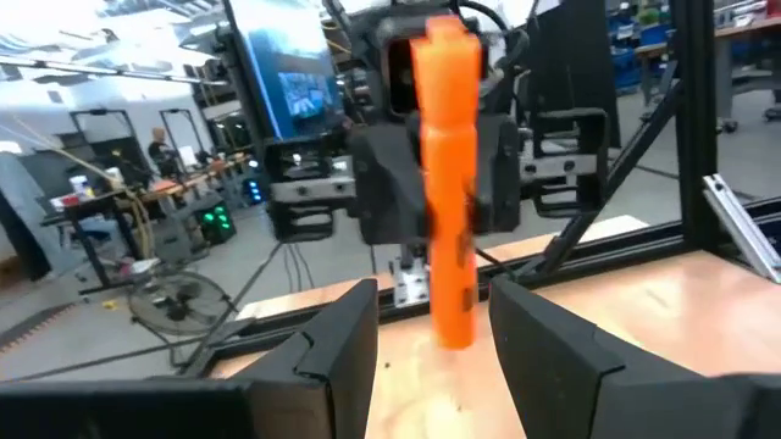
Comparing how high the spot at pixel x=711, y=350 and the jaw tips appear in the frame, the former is lower.
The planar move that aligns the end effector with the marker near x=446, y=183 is 0.7 cm right and 2.3 cm up.
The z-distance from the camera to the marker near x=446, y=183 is 13.0 cm.
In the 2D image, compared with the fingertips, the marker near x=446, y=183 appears higher.
